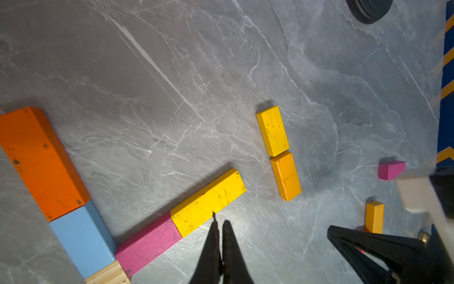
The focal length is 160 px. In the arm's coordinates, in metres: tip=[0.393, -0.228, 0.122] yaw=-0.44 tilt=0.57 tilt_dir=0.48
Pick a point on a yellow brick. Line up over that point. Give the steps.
Yellow brick: at (208, 201)
Going straight down, the gripper lands at: (191, 181)
Gap right in the image ~ 0.019 m
Gap up in the image ~ -0.021 m
Image right, in the arm's axes = (cos(yaw), sin(yaw)) = (cos(-0.44), sin(-0.44)) = (0.905, -0.426)
Image up, in the arm's axes = (-sin(yaw), cos(yaw)) = (0.426, 0.905)
Move = gap right * image right + gap up * image up = 0.019 * (0.905, -0.426) + (-0.021) * (0.426, 0.905) = (0.008, -0.027) m
Target = tip + move = (0.393, -0.228) + (0.008, -0.027) = (0.401, -0.255) m
Distance to move = sqrt(0.008**2 + (-0.027)**2) = 0.028 m
Lined up before moving (within 0.02 m)? 0.028 >= 0.02, so no
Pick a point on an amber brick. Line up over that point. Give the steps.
Amber brick: at (286, 175)
Going straight down, the gripper lands at: (191, 181)
Gap right in the image ~ 0.132 m
Gap up in the image ~ -0.002 m
Image right, in the arm's axes = (cos(yaw), sin(yaw)) = (cos(-0.44), sin(-0.44)) = (0.905, -0.426)
Image up, in the arm's axes = (-sin(yaw), cos(yaw)) = (0.426, 0.905)
Move = gap right * image right + gap up * image up = 0.132 * (0.905, -0.426) + (-0.002) * (0.426, 0.905) = (0.119, -0.058) m
Target = tip + move = (0.393, -0.228) + (0.119, -0.058) = (0.512, -0.286) m
Distance to move = sqrt(0.119**2 + (-0.058)**2) = 0.132 m
Lined up before moving (within 0.02 m)? 0.132 >= 0.02, so no
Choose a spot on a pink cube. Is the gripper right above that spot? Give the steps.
Pink cube: at (390, 169)
Going straight down, the gripper lands at: (191, 181)
Gap right in the image ~ 0.392 m
Gap up in the image ~ -0.013 m (as if seen from straight overhead; perspective puts the point's pixel above the landing spot)
Image right, in the arm's axes = (cos(yaw), sin(yaw)) = (cos(-0.44), sin(-0.44)) = (0.905, -0.426)
Image up, in the arm's axes = (-sin(yaw), cos(yaw)) = (0.426, 0.905)
Move = gap right * image right + gap up * image up = 0.392 * (0.905, -0.426) + (-0.013) * (0.426, 0.905) = (0.349, -0.179) m
Target = tip + move = (0.393, -0.228) + (0.349, -0.179) = (0.742, -0.407) m
Distance to move = sqrt(0.349**2 + (-0.179)**2) = 0.392 m
Lined up (within 0.02 m)? 0.392 >= 0.02, so no
